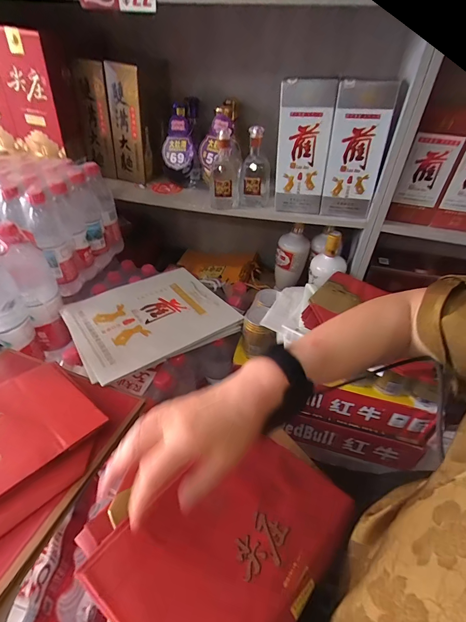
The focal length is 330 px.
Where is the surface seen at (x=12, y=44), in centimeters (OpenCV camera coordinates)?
(-44.9, -54.3, 67.2)

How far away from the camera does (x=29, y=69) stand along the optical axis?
69.7 cm

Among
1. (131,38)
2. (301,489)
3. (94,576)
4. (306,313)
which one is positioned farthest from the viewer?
(131,38)

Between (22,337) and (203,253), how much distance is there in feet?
2.26

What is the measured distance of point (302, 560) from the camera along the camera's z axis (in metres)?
0.34

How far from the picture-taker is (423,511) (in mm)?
263

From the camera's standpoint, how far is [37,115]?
753 mm

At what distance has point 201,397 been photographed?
326mm

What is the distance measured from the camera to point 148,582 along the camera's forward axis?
0.30 meters

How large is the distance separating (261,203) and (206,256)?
44.5 centimetres

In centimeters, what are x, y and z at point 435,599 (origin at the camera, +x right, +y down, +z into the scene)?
(13.6, 19.4, 22.2)

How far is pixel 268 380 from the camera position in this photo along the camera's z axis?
322 millimetres

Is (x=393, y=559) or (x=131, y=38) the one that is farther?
(x=131, y=38)

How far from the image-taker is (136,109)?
761mm

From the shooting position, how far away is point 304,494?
408 millimetres

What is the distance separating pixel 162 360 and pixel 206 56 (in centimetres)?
87.3

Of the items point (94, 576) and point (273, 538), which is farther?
point (273, 538)

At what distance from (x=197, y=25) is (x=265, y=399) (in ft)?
3.01

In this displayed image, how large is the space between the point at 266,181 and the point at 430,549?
0.72 metres

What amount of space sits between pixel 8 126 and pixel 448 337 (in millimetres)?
998

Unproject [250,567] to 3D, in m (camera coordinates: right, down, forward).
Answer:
(0.018, 0.257, 0.331)

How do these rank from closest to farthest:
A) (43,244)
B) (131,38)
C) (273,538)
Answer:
(273,538) → (43,244) → (131,38)

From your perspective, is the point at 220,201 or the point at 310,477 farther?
the point at 220,201
